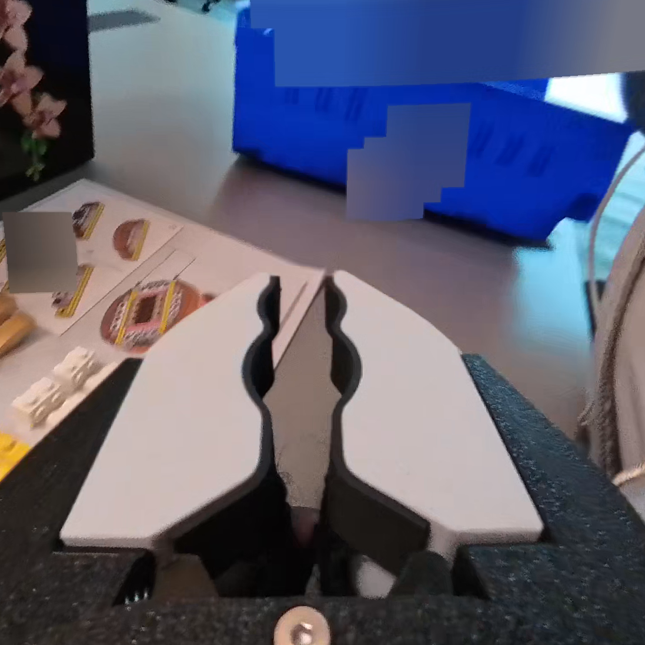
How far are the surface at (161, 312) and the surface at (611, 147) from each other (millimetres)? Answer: It's about 314 mm.
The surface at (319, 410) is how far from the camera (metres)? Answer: Roughly 0.225 m from the viewpoint.
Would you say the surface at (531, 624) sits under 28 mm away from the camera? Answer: no
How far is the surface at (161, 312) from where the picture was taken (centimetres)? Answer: Roughly 24.1 cm from the viewpoint.
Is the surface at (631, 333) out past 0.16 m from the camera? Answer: yes
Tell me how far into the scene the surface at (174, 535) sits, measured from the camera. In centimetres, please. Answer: It's about 6.4 cm away.
